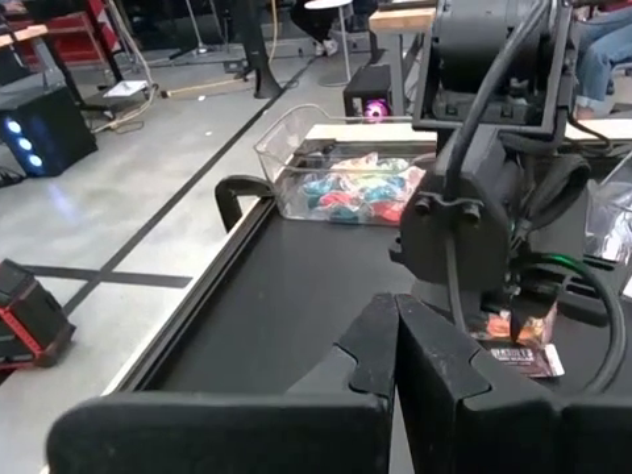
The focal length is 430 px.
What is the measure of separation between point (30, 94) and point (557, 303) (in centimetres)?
372.0

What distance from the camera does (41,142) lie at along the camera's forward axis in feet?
10.073

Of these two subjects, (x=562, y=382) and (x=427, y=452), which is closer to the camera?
(x=427, y=452)

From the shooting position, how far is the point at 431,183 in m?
0.205

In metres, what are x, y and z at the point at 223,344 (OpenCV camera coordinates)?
(-0.093, 0.109, 0.441)

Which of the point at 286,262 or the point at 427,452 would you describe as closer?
the point at 427,452

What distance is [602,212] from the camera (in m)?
0.383

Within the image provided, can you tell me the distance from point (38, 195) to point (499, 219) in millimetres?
3365

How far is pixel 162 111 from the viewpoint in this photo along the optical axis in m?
4.012

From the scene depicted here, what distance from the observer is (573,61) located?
0.216m

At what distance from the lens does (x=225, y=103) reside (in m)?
3.921

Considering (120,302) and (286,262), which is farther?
(120,302)

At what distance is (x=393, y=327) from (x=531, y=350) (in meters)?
0.326

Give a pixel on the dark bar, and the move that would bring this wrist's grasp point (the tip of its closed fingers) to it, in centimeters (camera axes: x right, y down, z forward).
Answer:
(519, 356), offset (15.2, 8.1, 23.7)

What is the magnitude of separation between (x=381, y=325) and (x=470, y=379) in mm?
24

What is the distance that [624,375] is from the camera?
32.3 cm

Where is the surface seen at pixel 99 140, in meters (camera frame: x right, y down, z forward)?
(-1.759, -0.791, 3.654)

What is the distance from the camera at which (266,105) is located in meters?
3.690
